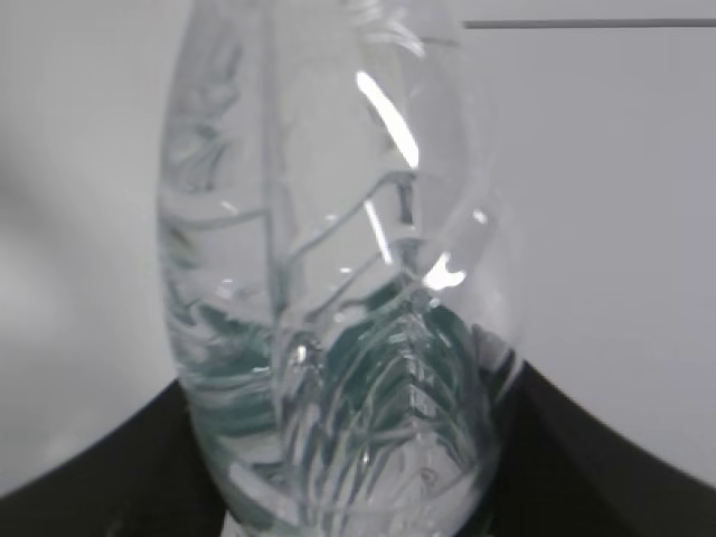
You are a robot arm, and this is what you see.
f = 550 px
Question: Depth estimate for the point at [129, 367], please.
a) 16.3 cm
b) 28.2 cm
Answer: b)

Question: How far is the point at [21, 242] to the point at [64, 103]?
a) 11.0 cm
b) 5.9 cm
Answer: b)

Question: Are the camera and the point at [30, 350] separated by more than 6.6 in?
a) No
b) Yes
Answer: b)

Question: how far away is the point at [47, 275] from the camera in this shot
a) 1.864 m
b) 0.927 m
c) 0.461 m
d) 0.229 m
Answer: d)

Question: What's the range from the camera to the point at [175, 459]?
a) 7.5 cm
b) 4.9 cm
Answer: a)

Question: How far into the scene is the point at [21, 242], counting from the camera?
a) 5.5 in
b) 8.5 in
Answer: b)

